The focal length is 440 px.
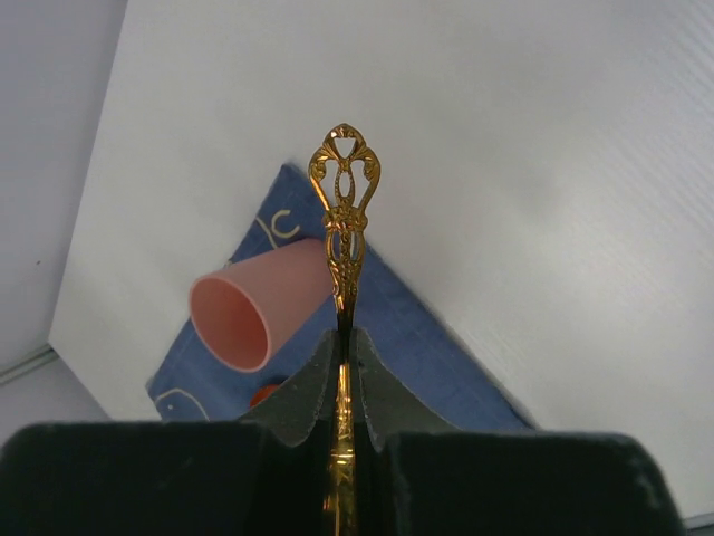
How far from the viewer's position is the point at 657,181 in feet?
0.907

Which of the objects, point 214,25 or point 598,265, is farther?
point 214,25

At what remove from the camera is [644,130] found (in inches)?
10.64

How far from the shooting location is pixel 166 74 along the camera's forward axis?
0.458m

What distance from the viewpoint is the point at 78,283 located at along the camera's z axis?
73.0cm

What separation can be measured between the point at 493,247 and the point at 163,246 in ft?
1.395

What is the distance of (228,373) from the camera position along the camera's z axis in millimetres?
594

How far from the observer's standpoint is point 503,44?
0.958 feet

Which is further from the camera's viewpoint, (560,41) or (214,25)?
(214,25)

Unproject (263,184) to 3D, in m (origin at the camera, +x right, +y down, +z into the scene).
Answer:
(-0.094, -0.088, 0.443)

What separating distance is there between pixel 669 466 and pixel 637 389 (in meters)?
0.072

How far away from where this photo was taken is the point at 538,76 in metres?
0.288

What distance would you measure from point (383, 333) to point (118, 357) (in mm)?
557

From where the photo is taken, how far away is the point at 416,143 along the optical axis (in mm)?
348

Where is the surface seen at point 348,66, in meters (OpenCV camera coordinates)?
(-0.007, -0.167, 0.354)

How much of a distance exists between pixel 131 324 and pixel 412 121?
569mm

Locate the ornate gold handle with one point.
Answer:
(346, 251)

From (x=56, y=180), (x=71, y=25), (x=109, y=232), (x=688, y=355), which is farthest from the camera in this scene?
(x=109, y=232)
